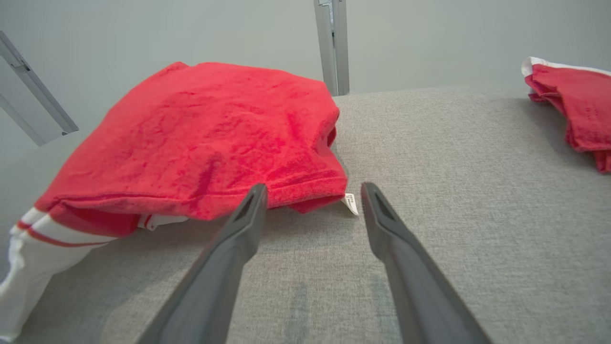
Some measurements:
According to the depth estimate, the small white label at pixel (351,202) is 188 mm from the camera.
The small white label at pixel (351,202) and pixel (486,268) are 94 mm apart.
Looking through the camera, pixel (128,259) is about 188 mm away.
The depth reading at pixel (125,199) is 133 mm.
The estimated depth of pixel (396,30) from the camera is 583 mm.
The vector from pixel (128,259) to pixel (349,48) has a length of 648 mm.
